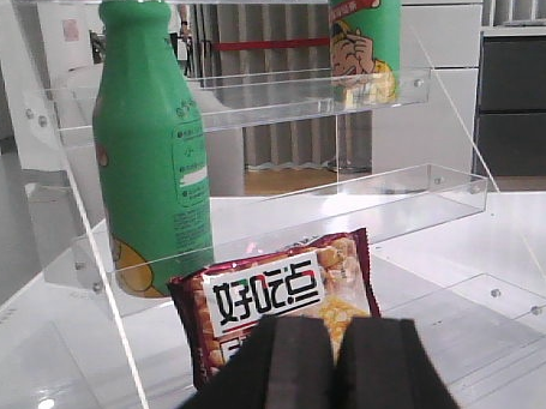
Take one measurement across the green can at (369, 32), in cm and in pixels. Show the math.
Actual size ≈ 6.1 cm
Edge pixels: (331, 32), (399, 32)
Size in the image = 399 − 331 = 68 px
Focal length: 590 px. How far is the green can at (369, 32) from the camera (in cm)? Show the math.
Distance from the camera = focal length × actual size ÷ size in the image = 590 × 6.1 ÷ 68 = 52.9 cm
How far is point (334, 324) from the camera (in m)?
0.394
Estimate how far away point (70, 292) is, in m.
0.626
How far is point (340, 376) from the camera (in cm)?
9.7
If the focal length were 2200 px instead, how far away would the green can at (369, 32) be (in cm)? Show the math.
Distance from the camera = focal length × actual size ÷ size in the image = 2200 × 6.1 ÷ 68 = 197.4 cm
